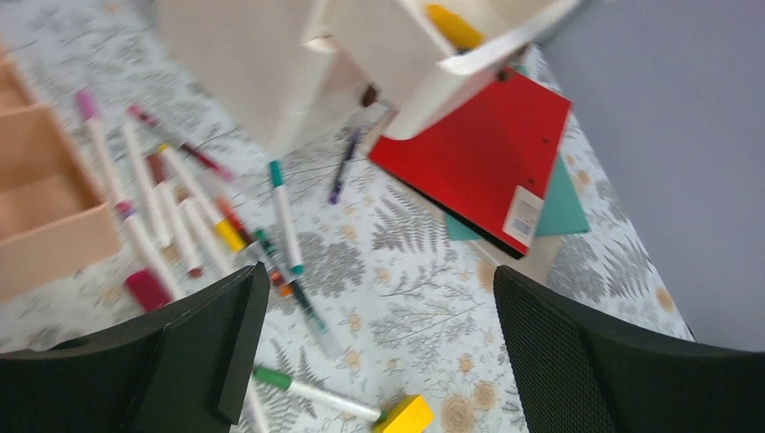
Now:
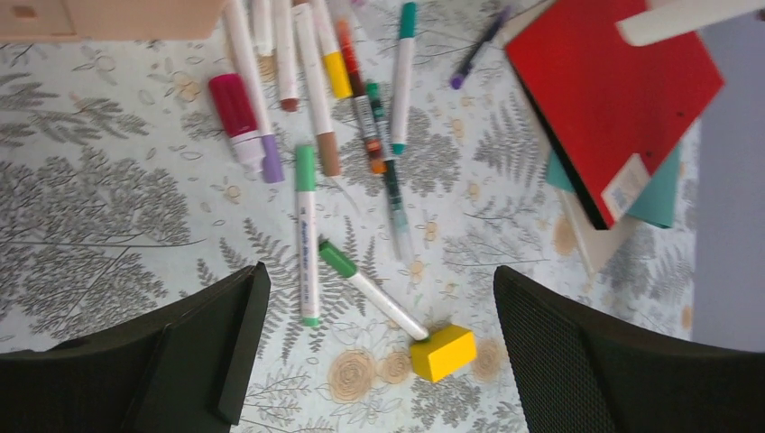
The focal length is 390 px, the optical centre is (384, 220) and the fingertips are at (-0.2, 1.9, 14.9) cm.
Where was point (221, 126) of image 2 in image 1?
[143, 310]
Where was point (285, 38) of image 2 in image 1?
[178, 228]
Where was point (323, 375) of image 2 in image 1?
out of view
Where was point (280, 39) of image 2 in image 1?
[175, 229]
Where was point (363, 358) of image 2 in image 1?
out of view
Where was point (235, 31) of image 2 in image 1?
[137, 239]
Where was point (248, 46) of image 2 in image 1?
[149, 246]
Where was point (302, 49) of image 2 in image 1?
[195, 229]
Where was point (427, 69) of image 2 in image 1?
[305, 200]
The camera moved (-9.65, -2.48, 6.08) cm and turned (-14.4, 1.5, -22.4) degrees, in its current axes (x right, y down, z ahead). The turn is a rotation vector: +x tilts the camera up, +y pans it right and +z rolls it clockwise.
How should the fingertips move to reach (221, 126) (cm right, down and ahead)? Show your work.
Match in image 1: (143, 310)
Lens distortion: small
Corrected for the turn = (143, 310) rotated by (14.4, -1.5, 22.4) degrees = (130, 112)
Shift in x = 130 - 221 = -91 px
Pixels from centre = 130 - 384 = -254 px
Depth = (focal length · move right - pixels from centre · move ahead) / shift = (390 · (-9.65) - (-254) · 6.08) / (-91) = (-3763.5 - (-1544.32)) / (-91) = -2219.18 / (-91) = 24.4 cm
Right of the camera = (x - centre x) · depth / focal length = (221 - 384) · 24.4 / 390 = -10.2 cm
Down from the camera = (y - centre y) · depth / focal length = (126 - 220) · 24.4 / 390 = -5.9 cm
From the fingertips = (right, down, depth) - fingertips = (-10.2, -5.9, 24.4) - (-0.2, 1.9, 14.9) = (-10.0, -7.8, 9.5) cm
Would closing now pinch that exact spot? no
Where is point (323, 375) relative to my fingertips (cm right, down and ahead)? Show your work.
Match in image 1: out of view, so can't triangulate
Depth by eye ≈ 27.9 cm
Right of the camera = (x - centre x) · depth / focal length = (323 - 384) · 27.9 / 390 = -4.4 cm
Down from the camera = (y - centre y) · depth / focal length = (375 - 220) · 27.9 / 390 = 11.1 cm
From the fingertips = (right, down, depth) - fingertips = (-4.4, 11.1, 27.9) - (-0.2, 1.9, 14.9) = (-4.2, 9.2, 13.0) cm
Would closing now pinch that exact spot? no
